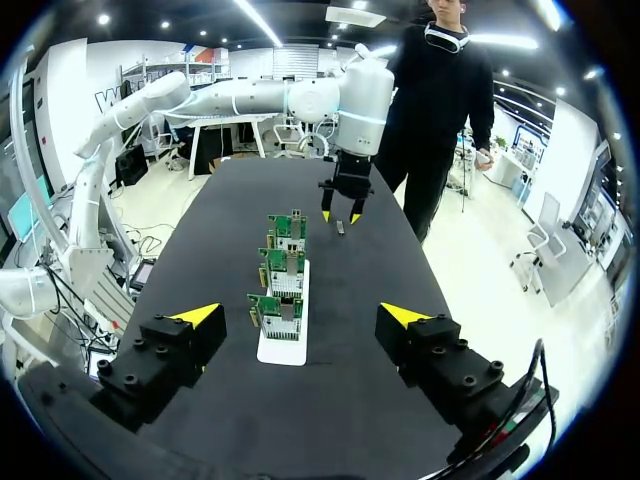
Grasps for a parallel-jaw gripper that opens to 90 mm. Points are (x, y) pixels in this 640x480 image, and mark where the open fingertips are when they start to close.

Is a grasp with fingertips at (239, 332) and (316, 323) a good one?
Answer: No

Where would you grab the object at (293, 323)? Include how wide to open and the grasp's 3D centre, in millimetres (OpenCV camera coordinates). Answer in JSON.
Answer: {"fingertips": [[244, 309], [308, 311]], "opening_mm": 77, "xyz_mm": [-39, 92, 239]}

